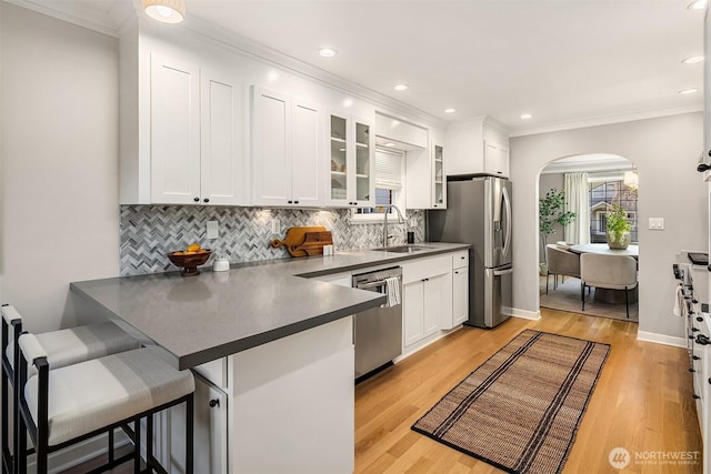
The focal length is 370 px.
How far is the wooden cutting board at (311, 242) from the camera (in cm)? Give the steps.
Endpoints: (290, 246), (333, 243)
Physical size ≈ 35.8 cm
Size in the image = sqrt((333 - 290)^2 + (246 - 243)^2) = 43 px
Depth = focal length * physical size / size in the image = 370 * 35.8 / 43 = 308.0 cm
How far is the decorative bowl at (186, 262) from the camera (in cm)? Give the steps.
Endpoints: (167, 256), (212, 252)
Physical size ≈ 26.7 cm
Size in the image = sqrt((212 - 167)^2 + (256 - 252)^2) = 45 px
Depth = focal length * physical size / size in the image = 370 * 26.7 / 45 = 219.5 cm
